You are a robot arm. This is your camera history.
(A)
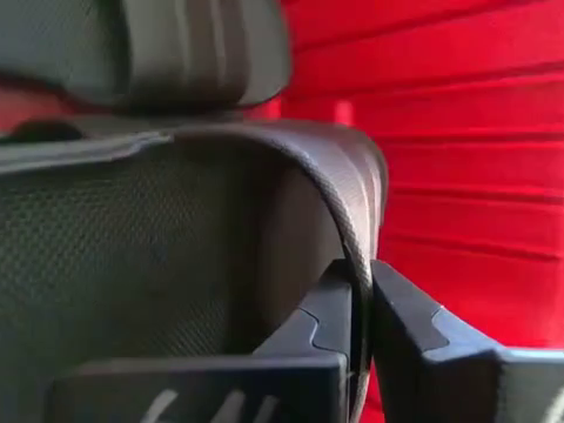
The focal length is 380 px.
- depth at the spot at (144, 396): 3.7 cm
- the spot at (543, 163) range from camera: 21.3 cm
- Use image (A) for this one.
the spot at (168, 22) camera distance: 20.0 cm
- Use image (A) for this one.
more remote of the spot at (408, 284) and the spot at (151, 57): The spot at (151, 57)
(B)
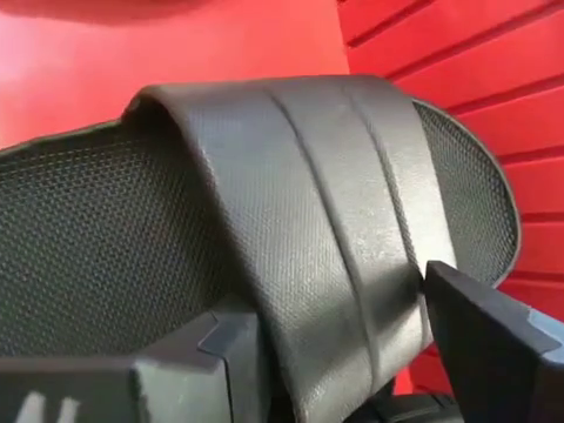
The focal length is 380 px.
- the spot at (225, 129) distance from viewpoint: 9.7 cm
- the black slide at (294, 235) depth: 9.6 cm
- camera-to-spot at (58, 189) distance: 10.9 cm
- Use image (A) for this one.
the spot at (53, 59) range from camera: 18.0 cm
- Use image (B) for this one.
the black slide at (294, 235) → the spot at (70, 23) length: 15.5 cm
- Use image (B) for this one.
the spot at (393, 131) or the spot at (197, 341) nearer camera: The spot at (197, 341)
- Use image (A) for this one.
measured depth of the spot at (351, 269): 8.7 cm
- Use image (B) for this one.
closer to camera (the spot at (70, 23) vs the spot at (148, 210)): The spot at (148, 210)
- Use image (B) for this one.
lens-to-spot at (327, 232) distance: 10.0 cm
